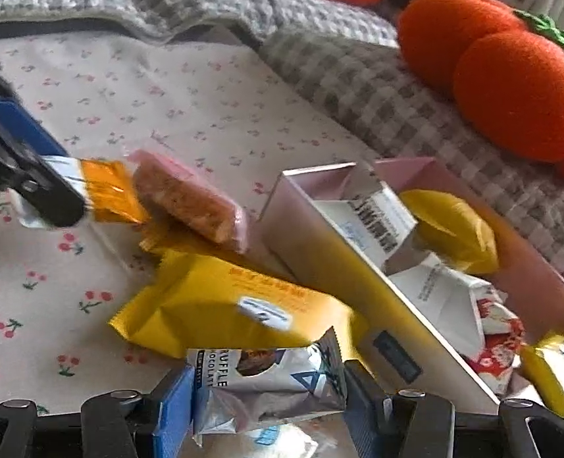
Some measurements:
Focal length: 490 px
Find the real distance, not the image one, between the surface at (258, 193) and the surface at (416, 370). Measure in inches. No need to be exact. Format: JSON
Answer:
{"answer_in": 7}
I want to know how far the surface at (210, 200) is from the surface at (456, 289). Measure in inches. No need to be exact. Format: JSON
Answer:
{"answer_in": 6}
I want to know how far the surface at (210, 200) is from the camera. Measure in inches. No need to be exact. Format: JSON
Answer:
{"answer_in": 11}
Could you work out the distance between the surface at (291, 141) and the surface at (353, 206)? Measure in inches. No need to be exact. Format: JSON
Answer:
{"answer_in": 6}
